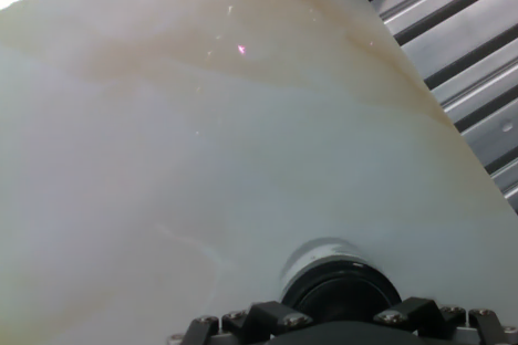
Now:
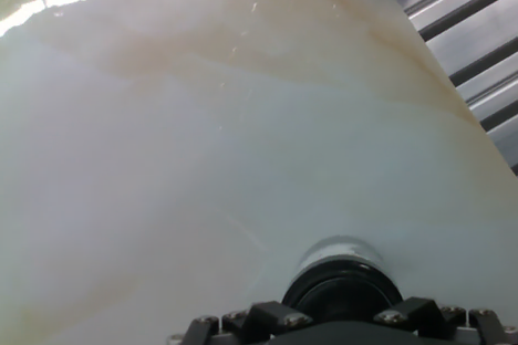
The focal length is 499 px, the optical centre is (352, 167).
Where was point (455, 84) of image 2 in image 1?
[430, 87]
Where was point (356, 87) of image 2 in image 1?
[335, 91]
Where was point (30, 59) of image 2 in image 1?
out of view
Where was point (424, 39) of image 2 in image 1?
[399, 43]
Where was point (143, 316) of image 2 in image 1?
[119, 330]
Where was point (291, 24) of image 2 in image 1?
[268, 28]
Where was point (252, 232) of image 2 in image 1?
[233, 238]
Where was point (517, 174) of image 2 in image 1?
[490, 173]
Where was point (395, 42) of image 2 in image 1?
[371, 46]
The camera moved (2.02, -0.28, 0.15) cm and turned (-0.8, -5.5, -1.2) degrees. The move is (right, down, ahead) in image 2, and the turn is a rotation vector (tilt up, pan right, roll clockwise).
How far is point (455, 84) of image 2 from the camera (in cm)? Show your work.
Same point in image 1: (430, 87)
Lens distortion: small
Without the rotation = (430, 87) rotated by (0.8, 5.5, 1.2) degrees = (482, 80)
Parallax in x = 482 - 455 = 27 px
Pixels from centre = 482 - 352 = 130 px
Depth = (focal length * move right - pixels from centre * move ahead) / parallax = (499 * 2.02 - 130 * 0.15) / 27 = (1007.98 - 19.5) / 27 = 988.48 / 27 = 36.6 cm
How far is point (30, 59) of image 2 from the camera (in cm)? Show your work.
Same point in image 1: out of view, so can't triangulate
Depth by eye ~ 35.6 cm
